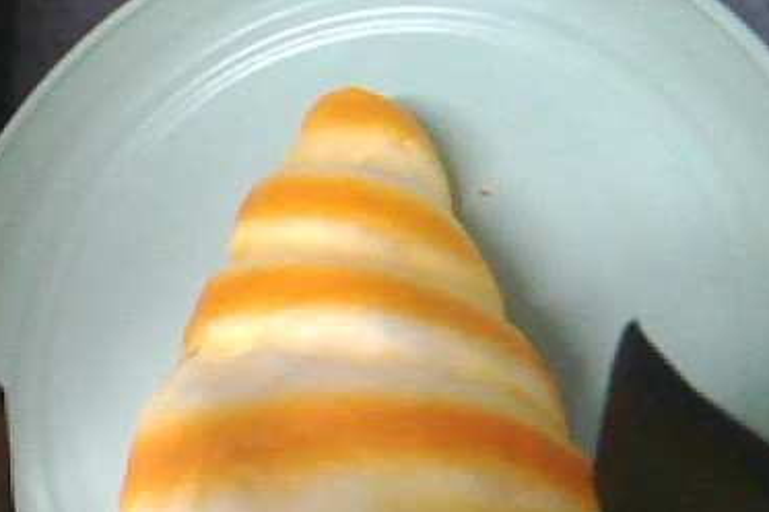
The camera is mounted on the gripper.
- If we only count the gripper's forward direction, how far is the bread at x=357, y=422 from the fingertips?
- About 3.4 cm
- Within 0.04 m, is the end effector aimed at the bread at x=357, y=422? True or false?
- True
